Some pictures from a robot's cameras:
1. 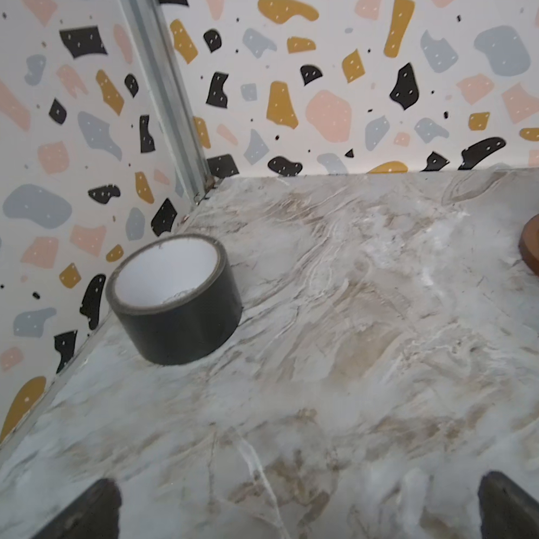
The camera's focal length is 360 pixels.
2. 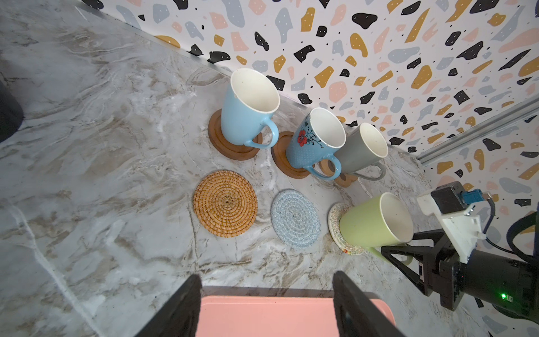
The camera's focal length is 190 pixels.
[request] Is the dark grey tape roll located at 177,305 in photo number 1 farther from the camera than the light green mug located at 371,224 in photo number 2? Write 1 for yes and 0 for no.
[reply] 0
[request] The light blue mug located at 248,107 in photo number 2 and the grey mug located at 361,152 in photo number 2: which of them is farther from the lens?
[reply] grey mug
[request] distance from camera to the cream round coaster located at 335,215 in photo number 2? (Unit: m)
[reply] 0.40
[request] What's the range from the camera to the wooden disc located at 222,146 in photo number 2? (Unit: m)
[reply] 0.34
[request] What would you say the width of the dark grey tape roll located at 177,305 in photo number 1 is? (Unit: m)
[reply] 0.08
